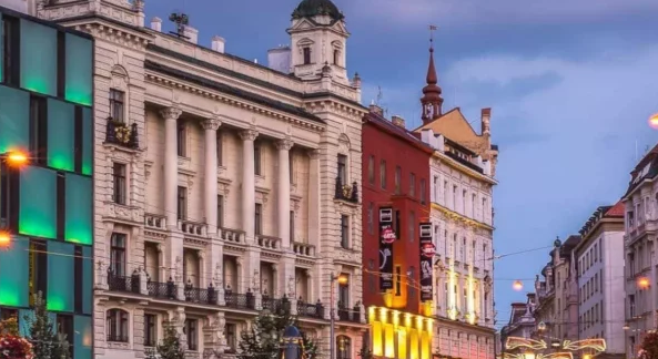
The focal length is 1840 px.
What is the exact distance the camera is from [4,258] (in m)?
78.3

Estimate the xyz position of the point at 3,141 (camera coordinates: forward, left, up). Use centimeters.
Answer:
(7866, 1384, 163)

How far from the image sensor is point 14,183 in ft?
261

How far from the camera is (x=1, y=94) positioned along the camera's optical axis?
78797 mm

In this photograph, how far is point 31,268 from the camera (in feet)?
262

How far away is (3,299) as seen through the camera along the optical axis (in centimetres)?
7810

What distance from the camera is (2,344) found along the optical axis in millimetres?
41110

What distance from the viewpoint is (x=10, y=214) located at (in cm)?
7894

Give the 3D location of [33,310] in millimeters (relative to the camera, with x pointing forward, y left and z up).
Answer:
(77212, 12345, -5500)

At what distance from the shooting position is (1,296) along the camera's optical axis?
78.2m

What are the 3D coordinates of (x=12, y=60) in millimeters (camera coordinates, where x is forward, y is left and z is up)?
(79680, 13633, 5142)

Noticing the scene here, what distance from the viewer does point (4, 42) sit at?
261 ft
